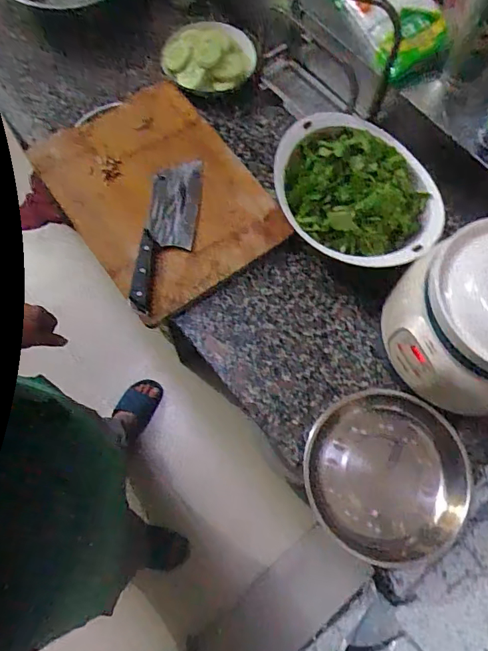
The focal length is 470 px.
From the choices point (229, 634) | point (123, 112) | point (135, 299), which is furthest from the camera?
point (229, 634)

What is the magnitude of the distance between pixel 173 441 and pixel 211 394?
18.0 centimetres

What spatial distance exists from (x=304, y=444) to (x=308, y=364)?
12.0 centimetres

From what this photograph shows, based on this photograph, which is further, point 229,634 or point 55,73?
point 229,634

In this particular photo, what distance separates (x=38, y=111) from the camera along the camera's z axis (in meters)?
0.841

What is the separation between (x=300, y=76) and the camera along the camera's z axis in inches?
34.36

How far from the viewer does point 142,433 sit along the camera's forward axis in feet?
4.595

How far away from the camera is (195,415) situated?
1399 mm

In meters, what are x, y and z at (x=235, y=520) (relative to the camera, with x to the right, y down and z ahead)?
(-0.026, 0.558, 1.339)

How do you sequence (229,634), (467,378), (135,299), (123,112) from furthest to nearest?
(229,634) → (123,112) → (135,299) → (467,378)

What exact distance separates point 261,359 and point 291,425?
10.9 centimetres

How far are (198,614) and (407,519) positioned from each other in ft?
2.944

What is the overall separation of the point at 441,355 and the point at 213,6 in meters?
0.873

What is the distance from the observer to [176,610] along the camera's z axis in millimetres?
1307

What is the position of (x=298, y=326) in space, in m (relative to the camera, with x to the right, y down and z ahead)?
(0.087, 0.002, 0.744)

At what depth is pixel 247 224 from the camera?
77.6 cm

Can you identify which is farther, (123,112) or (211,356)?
(123,112)

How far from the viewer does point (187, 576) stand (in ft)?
4.348

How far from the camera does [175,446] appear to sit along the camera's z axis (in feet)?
4.585

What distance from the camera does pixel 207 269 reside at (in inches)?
29.31

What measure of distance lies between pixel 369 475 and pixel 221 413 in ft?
2.473

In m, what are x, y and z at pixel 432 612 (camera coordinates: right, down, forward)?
(0.257, 0.392, 0.638)

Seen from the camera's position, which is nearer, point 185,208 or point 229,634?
point 185,208
